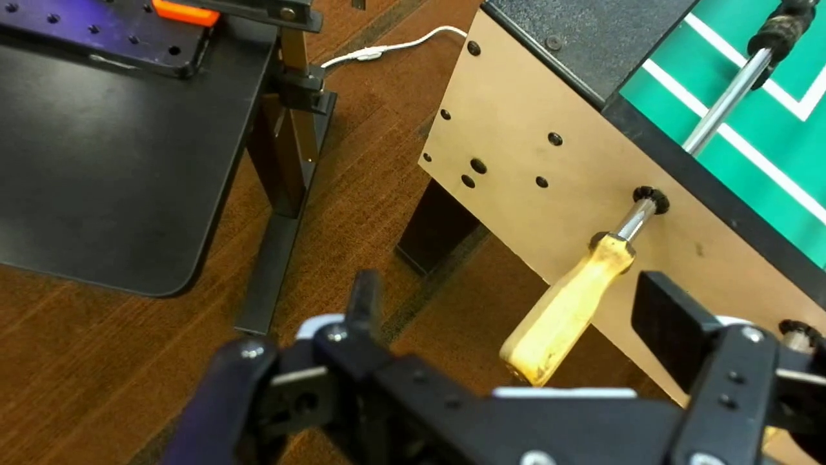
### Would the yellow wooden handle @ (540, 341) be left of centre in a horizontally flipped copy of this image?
yes

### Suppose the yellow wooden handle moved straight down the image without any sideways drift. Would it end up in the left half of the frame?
no

